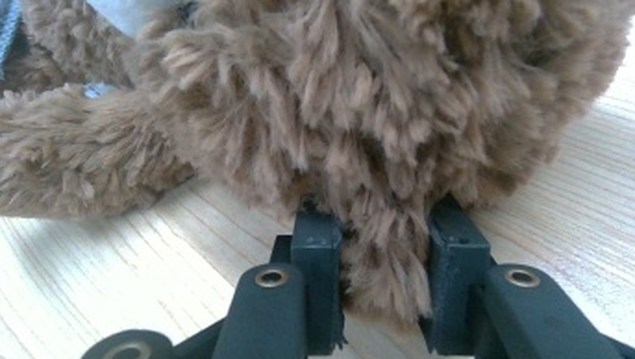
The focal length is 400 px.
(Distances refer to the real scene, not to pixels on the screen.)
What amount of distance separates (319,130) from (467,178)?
0.104 ft

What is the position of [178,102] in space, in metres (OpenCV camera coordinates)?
(-0.027, -0.015, 0.081)

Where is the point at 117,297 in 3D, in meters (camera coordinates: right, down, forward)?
(-0.071, 0.042, 0.145)

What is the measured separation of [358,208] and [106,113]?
0.368 ft

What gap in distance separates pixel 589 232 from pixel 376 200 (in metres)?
0.070

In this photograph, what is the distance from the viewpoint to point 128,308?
14.0cm

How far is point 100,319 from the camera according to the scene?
14.2cm

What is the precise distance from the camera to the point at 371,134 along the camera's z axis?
2.80 inches

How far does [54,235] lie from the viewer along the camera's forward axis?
0.582ft

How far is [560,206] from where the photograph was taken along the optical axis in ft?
0.368

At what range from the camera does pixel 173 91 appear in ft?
0.264

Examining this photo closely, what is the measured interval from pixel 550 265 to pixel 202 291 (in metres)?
0.106

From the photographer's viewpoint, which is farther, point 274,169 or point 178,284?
point 178,284

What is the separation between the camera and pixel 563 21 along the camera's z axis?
6.5 centimetres

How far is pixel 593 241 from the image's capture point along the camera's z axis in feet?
0.339

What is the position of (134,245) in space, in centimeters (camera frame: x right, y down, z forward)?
(-7.1, 2.6, 15.8)

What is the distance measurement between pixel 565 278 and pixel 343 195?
0.067 metres

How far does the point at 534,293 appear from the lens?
0.204ft

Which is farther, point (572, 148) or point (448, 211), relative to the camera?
point (572, 148)

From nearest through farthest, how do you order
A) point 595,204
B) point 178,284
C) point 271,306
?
point 271,306, point 595,204, point 178,284

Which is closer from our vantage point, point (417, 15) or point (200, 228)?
point (417, 15)

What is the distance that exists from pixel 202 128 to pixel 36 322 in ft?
0.406

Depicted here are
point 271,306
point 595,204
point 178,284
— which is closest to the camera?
point 271,306
